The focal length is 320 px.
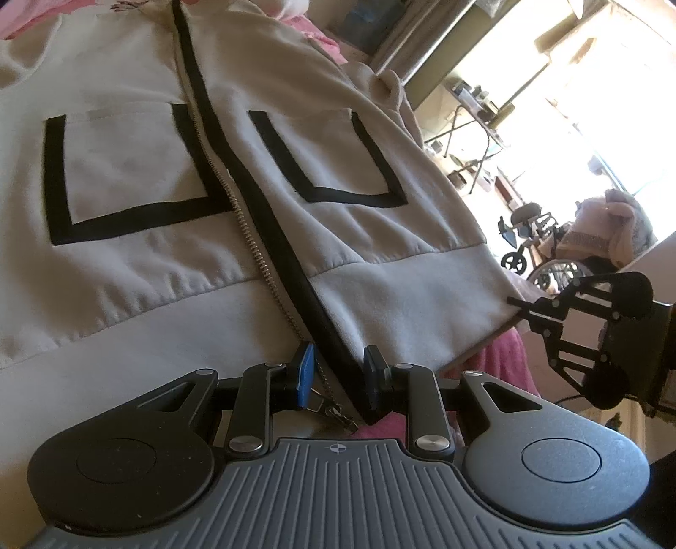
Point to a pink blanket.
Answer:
(503,359)

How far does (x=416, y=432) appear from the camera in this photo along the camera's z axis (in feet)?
0.219

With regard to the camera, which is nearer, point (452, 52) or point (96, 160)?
point (96, 160)

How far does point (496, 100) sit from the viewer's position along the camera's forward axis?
180.4 centimetres

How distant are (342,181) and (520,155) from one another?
297.7 cm

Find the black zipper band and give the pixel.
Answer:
(295, 270)

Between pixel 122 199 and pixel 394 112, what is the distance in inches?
12.73

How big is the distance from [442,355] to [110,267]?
0.687 feet

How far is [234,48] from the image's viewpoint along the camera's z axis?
0.292 m

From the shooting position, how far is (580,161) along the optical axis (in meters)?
2.047

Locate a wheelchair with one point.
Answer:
(545, 253)

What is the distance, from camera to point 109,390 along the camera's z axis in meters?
0.105

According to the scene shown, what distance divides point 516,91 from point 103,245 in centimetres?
259.5

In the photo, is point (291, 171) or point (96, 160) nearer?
point (96, 160)

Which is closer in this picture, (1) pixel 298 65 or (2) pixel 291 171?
(2) pixel 291 171

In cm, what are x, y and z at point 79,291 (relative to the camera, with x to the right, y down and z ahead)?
(-12.0, 0.5, 11.5)

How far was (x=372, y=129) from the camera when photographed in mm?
308

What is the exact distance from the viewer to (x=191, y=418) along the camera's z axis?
0.068m

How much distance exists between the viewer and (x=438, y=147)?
2.046m

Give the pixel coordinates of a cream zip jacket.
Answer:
[178, 236]

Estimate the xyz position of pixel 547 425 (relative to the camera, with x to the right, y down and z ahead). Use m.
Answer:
(0.052, 0.036, 0.061)
